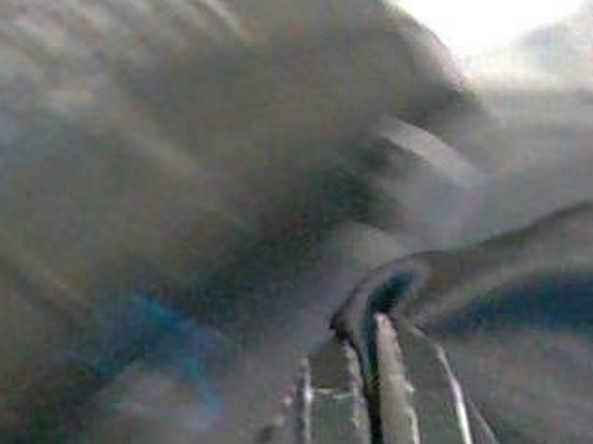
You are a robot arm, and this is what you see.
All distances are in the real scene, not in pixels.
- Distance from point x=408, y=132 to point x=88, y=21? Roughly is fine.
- Approximately 17 cm
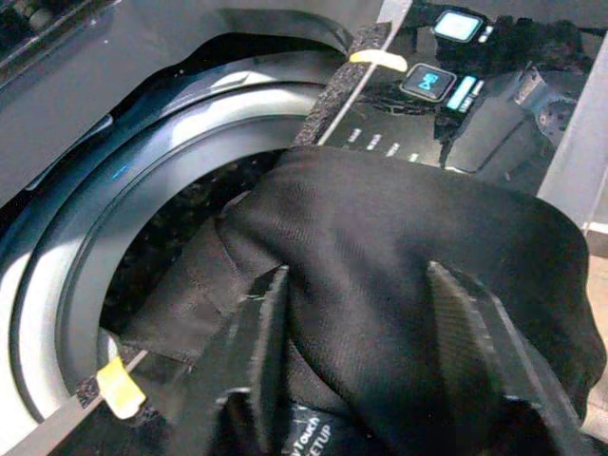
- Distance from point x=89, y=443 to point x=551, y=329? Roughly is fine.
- Approximately 13 cm
